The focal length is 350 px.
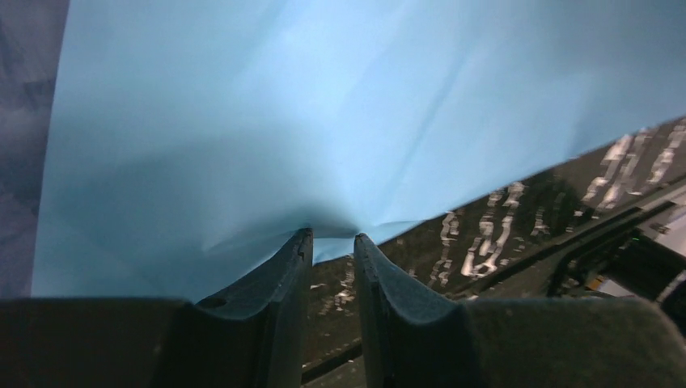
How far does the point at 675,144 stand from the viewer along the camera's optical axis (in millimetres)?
335

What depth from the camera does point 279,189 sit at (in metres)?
0.126

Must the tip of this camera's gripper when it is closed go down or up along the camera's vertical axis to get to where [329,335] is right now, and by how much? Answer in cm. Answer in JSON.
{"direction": "down", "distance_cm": 7.4}

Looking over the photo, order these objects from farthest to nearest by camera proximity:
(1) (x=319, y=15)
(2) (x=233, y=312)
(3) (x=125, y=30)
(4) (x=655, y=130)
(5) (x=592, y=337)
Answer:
1. (4) (x=655, y=130)
2. (1) (x=319, y=15)
3. (3) (x=125, y=30)
4. (2) (x=233, y=312)
5. (5) (x=592, y=337)

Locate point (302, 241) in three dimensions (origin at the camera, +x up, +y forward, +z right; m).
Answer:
(-0.016, 0.130, -0.013)

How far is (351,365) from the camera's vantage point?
0.272m

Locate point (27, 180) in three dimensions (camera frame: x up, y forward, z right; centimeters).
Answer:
(0.5, 10.8, -9.7)

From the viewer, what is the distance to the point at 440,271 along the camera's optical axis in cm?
25.3

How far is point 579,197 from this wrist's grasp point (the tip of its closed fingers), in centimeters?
26.0

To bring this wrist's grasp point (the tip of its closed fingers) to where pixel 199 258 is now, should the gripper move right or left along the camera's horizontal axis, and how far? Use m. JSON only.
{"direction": "left", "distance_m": 0.048}

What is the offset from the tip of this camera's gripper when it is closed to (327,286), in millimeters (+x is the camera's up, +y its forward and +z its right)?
(-34, 53, -3)

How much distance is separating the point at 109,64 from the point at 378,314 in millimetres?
89

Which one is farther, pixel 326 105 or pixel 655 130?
pixel 655 130

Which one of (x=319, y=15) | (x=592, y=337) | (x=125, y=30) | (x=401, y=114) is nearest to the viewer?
(x=592, y=337)

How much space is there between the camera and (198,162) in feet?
0.356

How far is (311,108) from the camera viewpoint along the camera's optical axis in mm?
116

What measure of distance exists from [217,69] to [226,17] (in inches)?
0.62

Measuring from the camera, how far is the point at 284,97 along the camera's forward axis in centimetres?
11.0

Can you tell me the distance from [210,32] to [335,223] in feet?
0.278

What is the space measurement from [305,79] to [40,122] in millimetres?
79

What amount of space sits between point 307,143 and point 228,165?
2.8 cm

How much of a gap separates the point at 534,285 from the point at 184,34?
15.18 inches

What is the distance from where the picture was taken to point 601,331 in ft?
0.103

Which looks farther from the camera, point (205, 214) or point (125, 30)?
point (205, 214)

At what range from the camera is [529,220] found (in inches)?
10.88

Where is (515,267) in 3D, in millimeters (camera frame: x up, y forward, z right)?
(-64, 313, 161)

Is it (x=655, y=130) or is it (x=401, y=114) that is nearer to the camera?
(x=401, y=114)
